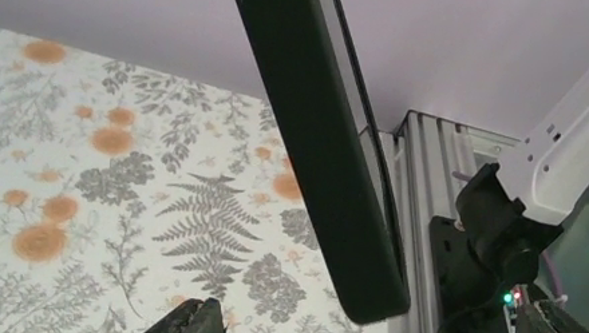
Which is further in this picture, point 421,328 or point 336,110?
point 421,328

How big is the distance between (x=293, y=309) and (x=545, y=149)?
0.859ft

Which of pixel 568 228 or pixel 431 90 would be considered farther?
pixel 431 90

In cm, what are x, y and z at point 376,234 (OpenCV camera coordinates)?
(1.4, 1.1, 9.6)

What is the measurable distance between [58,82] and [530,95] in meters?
0.613

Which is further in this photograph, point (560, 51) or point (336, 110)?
point (560, 51)

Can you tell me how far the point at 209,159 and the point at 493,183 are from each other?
1.014ft

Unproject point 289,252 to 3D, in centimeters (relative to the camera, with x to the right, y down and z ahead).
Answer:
(-0.3, 8.4, 58.6)

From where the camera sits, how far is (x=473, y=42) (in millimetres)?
747

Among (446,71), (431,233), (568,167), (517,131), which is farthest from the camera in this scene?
(517,131)

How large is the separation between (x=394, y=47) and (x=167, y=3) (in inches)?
11.83

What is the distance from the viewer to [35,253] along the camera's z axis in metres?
0.518

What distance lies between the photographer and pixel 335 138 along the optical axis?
0.090 m

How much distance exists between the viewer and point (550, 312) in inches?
3.25

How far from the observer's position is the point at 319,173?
0.093m

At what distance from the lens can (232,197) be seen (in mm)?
620

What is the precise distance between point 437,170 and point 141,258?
38.2 centimetres

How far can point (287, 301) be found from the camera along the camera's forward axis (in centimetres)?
54.1

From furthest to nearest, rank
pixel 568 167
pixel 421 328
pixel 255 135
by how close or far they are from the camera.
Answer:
pixel 255 135, pixel 421 328, pixel 568 167

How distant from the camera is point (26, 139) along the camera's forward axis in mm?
609

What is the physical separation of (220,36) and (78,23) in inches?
7.30

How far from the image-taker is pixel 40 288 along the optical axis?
49.6 centimetres

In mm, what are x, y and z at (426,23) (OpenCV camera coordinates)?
(174, -188, 737)
